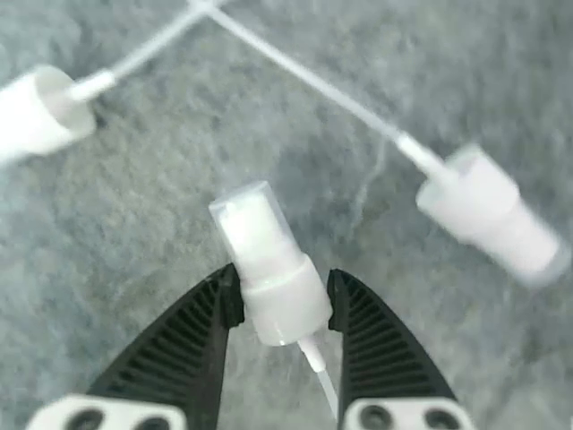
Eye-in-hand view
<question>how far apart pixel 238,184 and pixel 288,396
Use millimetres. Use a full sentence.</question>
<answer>In the real scene, pixel 238,184 and pixel 288,396 are separated by 80 mm, point to point.</answer>
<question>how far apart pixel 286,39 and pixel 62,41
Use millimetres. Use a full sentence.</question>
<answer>In the real scene, pixel 286,39 and pixel 62,41 are separated by 78 mm, point to point.</answer>
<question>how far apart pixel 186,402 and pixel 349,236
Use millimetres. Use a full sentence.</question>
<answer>In the real scene, pixel 186,402 and pixel 349,236 are separated by 78 mm, point to point.</answer>
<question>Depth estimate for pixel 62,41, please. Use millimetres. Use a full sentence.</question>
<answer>Pixel 62,41 sits 141 mm from the camera.</answer>
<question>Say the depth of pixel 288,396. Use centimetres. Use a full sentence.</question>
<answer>Seen from the camera, pixel 288,396 lies at a depth of 15.1 cm.</answer>
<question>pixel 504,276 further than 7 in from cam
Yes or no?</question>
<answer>no</answer>
